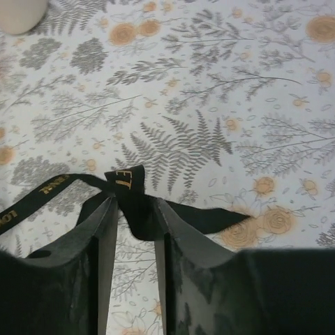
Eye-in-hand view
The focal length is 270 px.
How far forward must the end effector still travel before its fingertips come level with the black ribbon at pixel (8, 218)? -> About 10.2 cm
By how much, and which way, is the black ribbon at pixel (8, 218) off to the side of the gripper? -> 16.7 cm to the left
